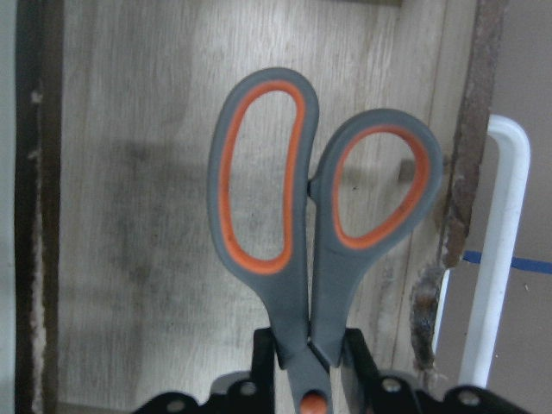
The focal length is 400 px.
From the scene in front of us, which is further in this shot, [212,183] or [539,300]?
[539,300]

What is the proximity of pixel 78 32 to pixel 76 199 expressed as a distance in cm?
8.5

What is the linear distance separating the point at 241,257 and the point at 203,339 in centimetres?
10.6

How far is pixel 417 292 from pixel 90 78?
0.189 metres

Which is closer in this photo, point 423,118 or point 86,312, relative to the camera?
point 423,118

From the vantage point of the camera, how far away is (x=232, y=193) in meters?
0.212

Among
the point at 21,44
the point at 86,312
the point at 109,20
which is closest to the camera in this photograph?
the point at 21,44

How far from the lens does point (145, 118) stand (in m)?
0.207

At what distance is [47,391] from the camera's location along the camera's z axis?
145 millimetres

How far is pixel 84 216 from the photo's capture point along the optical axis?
8.46 inches

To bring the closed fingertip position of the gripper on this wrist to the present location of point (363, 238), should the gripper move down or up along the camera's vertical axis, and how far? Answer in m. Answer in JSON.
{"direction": "up", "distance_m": 0.047}

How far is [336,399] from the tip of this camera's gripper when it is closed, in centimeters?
7.5

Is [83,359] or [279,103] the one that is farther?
[83,359]

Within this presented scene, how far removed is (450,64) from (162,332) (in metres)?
0.194

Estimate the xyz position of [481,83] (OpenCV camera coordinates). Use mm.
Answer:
(70, -43, 137)

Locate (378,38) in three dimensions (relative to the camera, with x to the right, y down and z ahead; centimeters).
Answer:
(5.1, -8.5, 20.0)

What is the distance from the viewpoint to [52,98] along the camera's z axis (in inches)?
5.02

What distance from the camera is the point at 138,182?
0.694ft

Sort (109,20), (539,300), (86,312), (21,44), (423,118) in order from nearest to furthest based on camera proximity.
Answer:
1. (21,44)
2. (423,118)
3. (109,20)
4. (86,312)
5. (539,300)

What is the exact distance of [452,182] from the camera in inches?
5.63

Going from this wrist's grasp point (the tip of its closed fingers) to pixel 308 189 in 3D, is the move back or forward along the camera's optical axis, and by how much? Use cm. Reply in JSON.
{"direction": "back", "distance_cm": 2.1}

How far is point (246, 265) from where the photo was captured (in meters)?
0.139

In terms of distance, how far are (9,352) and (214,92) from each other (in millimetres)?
141

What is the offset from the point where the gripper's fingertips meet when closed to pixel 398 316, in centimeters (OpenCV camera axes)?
(4.2, -1.0, 1.9)

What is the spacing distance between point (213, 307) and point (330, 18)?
163mm

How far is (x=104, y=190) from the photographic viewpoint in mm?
212

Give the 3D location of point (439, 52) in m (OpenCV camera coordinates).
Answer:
(0.065, -0.062, 0.159)
